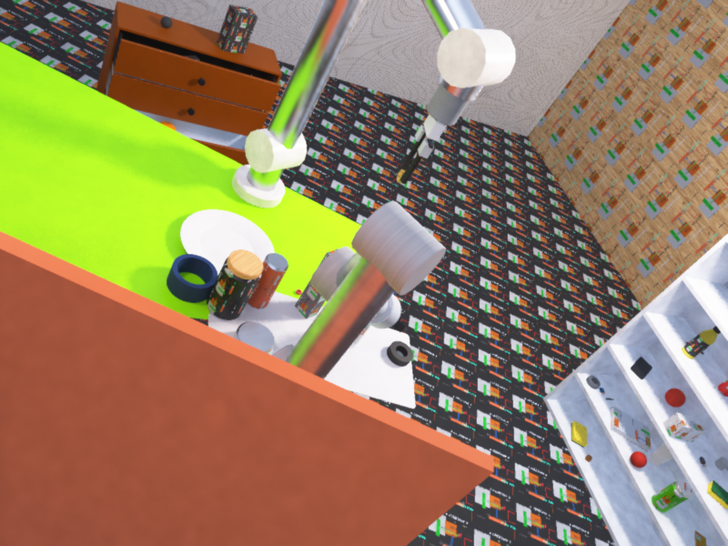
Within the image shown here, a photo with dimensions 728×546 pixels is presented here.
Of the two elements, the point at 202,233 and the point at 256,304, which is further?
the point at 202,233

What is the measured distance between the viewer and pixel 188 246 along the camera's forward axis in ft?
4.77

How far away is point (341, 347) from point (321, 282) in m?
0.14

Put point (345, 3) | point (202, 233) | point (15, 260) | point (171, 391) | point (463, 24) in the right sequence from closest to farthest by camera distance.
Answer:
point (15, 260)
point (171, 391)
point (463, 24)
point (345, 3)
point (202, 233)

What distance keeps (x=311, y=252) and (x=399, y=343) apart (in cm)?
33.2

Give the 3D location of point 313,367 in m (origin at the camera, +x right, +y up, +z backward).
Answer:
(-0.081, -0.151, -1.039)

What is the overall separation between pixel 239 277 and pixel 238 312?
11.2 centimetres

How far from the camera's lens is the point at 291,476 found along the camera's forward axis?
767 millimetres

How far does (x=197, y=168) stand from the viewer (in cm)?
168.2

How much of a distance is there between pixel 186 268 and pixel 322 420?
2.663 ft

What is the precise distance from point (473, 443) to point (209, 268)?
1.70 m

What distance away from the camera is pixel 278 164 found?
1.60m

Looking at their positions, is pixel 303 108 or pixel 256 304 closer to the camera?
pixel 256 304

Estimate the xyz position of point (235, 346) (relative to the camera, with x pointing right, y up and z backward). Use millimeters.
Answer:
(-131, -74, -660)

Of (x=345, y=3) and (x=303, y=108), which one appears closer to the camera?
(x=345, y=3)

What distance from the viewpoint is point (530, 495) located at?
2.66 m

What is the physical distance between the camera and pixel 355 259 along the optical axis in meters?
1.02

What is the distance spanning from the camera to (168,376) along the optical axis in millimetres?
689

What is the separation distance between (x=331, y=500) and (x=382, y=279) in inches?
12.43

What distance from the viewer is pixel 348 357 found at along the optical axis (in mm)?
1466

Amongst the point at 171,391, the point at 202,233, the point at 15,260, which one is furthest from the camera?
the point at 202,233

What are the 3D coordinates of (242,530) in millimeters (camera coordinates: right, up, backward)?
(-161, -341, -862)

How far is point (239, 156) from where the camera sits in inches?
104.65
